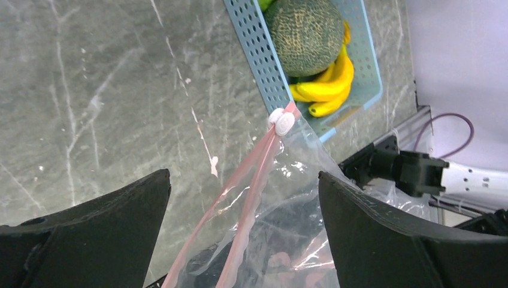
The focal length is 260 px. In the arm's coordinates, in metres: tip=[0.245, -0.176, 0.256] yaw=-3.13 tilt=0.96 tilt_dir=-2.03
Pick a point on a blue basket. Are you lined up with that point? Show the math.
Blue basket: at (274, 95)
Going straight down, the gripper lands at: (153, 147)
Gap right in the picture ≈ 0.170 m
Gap up in the picture ≈ 0.078 m
Picture right, in the arm's axes = (cos(yaw), sin(yaw)) = (cos(-3.13), sin(-3.13)) = (-1.000, -0.012)
Picture up, in the arm's axes = (-sin(yaw), cos(yaw)) = (0.012, -1.000)
Move = gap right × picture right + gap up × picture up = 0.170 × (-1.000, -0.012) + 0.078 × (0.012, -1.000) = (-0.169, -0.080) m
Target = tip + move = (0.245, -0.176) + (-0.169, -0.080) = (0.076, -0.256) m
Distance to move = √((-0.169)² + (-0.080)²) = 0.187 m
Lined up (within 0.02 m)? 0.187 ≥ 0.02, so no
